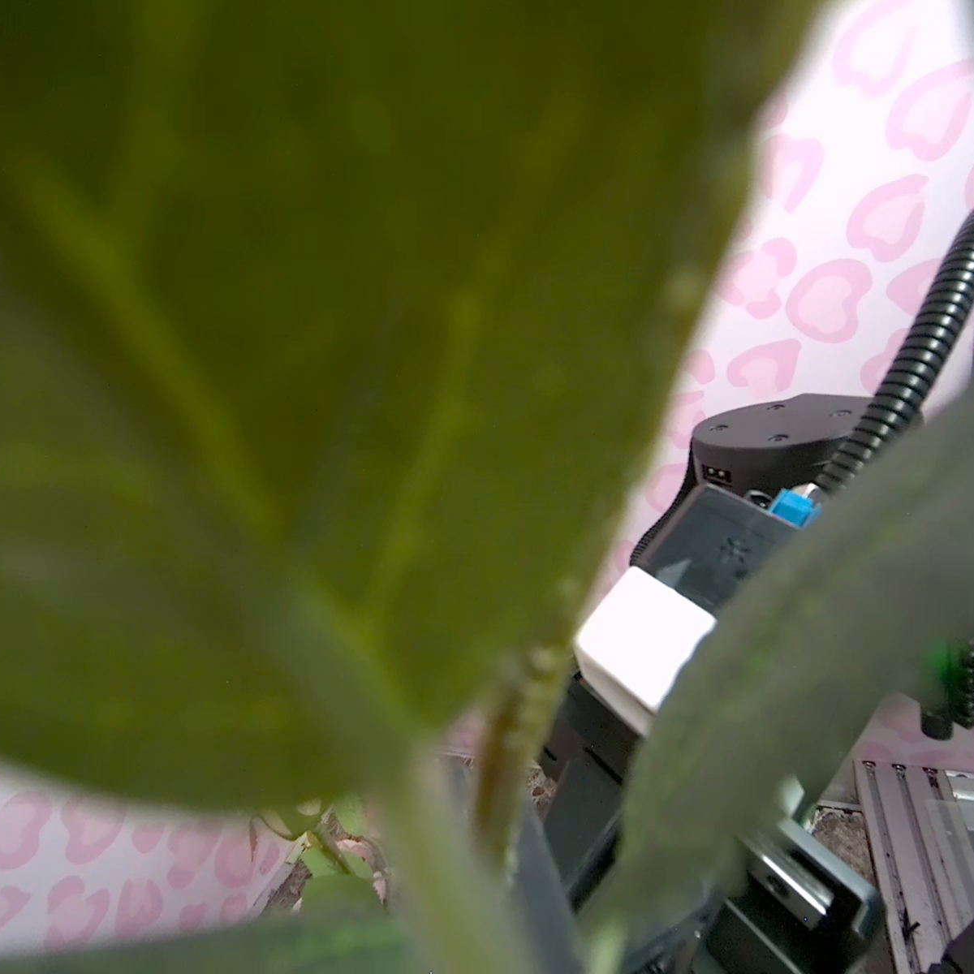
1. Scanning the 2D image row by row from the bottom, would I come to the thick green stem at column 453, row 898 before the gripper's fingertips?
Yes.
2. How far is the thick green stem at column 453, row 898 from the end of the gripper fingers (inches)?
Approximately 1.2 inches.
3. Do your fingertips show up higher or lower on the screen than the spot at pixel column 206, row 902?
Higher.
